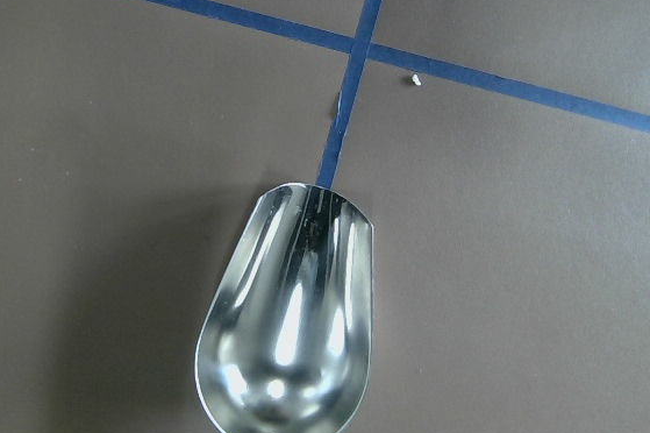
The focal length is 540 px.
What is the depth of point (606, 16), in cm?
33.6
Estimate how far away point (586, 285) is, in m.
0.341
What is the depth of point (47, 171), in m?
0.336
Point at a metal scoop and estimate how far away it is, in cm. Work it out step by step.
Position in the image: (284, 342)
Edges: (208, 311), (371, 311)
Size in pixels = 371 - 208 = 163 px
True size ~ 9.8 cm
Depth = focal length * true size / size in pixels = 540 * 9.8 / 163 = 32.5 cm
